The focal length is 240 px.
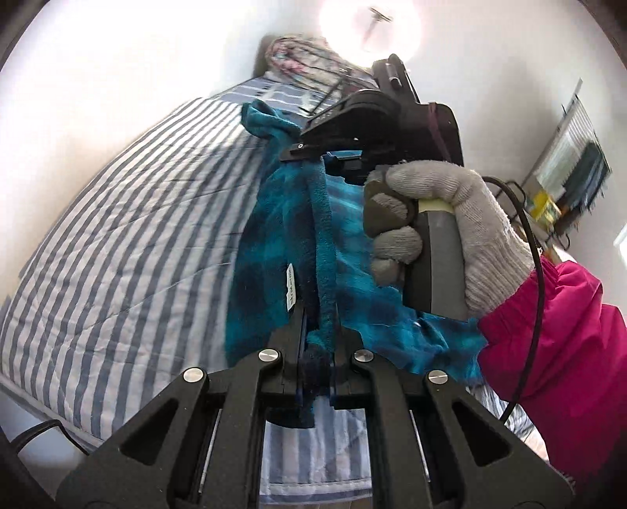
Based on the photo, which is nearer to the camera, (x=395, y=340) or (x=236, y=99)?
(x=395, y=340)

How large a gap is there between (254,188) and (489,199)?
294mm

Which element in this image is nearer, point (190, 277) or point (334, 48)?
point (190, 277)

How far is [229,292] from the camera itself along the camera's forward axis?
0.217 m

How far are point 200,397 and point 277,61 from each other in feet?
4.200

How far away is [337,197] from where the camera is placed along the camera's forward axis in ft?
1.161

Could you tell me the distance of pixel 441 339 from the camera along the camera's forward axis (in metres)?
0.240

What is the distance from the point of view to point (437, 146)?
138mm

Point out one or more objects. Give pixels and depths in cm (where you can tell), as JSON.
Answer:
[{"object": "blue-and-white striped quilted bed", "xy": [129, 242], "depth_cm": 20.7}, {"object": "pink sleeve", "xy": [549, 344]}]

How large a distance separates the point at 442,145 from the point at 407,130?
0.086ft

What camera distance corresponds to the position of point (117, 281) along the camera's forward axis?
0.177m

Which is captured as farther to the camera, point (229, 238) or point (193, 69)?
point (193, 69)

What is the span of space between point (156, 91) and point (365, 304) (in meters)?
0.543

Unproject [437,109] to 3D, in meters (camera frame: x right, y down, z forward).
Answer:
(0.088, -0.100, 0.135)

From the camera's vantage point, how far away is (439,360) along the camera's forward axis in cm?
22.6

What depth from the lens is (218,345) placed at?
0.598 ft

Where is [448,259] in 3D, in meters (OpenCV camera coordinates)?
(0.072, 0.006, 0.116)

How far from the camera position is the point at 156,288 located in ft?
0.630
